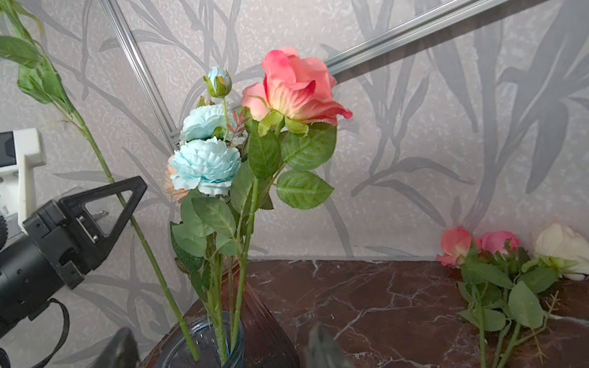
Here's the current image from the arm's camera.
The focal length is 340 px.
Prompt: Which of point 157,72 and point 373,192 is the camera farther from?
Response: point 157,72

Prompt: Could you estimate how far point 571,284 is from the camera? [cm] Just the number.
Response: 57.9

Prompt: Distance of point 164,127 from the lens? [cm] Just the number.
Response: 93.4

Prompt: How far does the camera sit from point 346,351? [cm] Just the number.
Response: 59.7

